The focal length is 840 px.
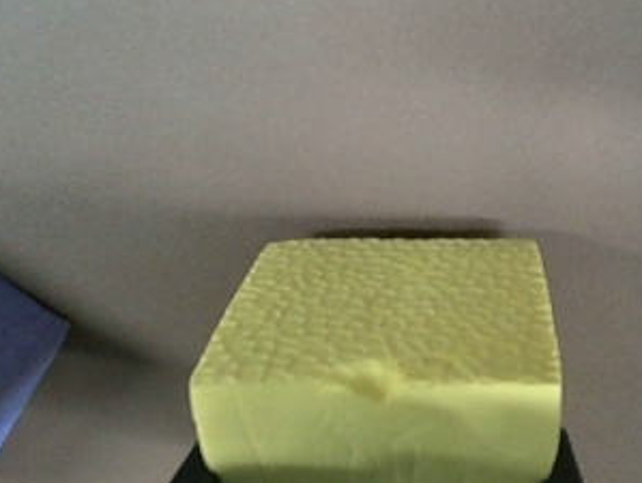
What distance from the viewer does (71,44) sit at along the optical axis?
191mm

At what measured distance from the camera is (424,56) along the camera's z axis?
17.7cm

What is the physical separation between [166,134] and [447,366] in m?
0.10

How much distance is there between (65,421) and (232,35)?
115mm

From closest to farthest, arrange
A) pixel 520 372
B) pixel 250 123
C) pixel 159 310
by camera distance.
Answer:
pixel 520 372
pixel 250 123
pixel 159 310

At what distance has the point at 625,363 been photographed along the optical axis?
7.77 inches

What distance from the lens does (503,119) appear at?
0.588 feet

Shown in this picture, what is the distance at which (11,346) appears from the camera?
0.667 feet

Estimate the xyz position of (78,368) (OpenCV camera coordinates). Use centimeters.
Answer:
(-6.1, 3.2, 22.6)

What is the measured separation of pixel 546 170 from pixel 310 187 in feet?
0.18

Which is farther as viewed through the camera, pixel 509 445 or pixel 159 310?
pixel 159 310

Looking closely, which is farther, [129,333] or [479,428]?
[129,333]

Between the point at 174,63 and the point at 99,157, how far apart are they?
0.099ft

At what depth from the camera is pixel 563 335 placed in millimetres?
197

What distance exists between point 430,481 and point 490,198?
0.07 m

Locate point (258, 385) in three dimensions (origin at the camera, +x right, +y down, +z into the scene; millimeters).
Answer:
(-9, 22, 133)

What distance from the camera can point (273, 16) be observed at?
7.08 inches

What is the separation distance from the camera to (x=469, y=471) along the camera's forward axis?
0.436ft

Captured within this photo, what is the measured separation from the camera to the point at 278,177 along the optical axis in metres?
0.20

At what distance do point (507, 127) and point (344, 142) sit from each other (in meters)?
0.04

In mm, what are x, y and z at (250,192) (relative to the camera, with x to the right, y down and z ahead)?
(-16, -12, 197)

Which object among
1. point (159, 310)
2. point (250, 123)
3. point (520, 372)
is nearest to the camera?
point (520, 372)

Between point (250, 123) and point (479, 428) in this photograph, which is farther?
point (250, 123)
